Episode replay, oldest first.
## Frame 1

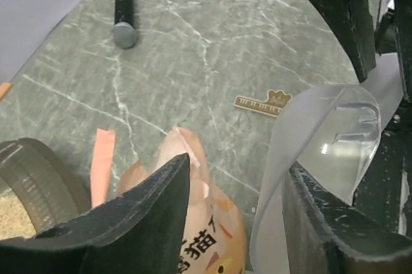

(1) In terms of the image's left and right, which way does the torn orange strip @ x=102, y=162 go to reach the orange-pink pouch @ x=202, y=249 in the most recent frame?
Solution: Right.
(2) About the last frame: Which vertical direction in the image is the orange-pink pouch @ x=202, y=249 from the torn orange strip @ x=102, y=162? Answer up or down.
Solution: Down.
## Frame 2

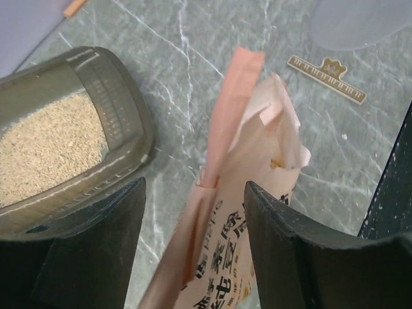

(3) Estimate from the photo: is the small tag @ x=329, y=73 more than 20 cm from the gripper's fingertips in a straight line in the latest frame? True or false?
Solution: True.
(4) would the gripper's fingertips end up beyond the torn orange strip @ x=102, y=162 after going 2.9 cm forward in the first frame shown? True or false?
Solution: False.
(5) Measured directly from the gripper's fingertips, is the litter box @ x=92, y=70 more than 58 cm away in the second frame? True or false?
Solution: False.
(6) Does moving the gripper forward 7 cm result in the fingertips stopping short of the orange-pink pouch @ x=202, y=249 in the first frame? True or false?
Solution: False.
